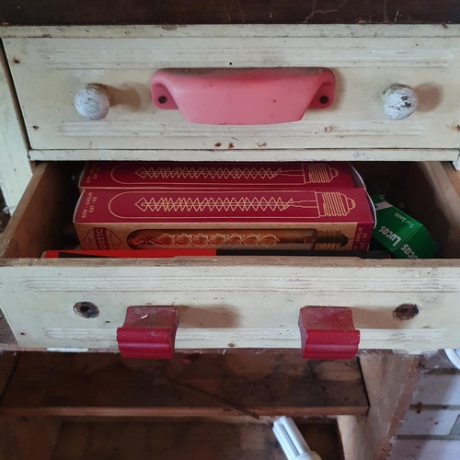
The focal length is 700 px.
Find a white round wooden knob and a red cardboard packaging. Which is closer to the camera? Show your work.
White round wooden knob: at (399, 102), depth ~ 49.0 cm
Red cardboard packaging: at (225, 218), depth ~ 54.2 cm
Comparison: 49.0 < 54.2
Answer: white round wooden knob
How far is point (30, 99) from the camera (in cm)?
51.3
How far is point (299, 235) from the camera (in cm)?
54.5
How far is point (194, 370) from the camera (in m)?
0.78
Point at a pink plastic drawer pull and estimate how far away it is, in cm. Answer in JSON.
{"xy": [242, 94], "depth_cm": 48.6}
